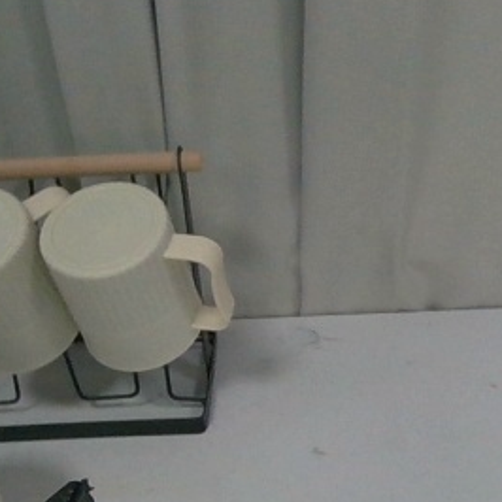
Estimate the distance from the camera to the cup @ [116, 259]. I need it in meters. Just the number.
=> 0.418
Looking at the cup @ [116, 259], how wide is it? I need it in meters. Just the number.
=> 0.088
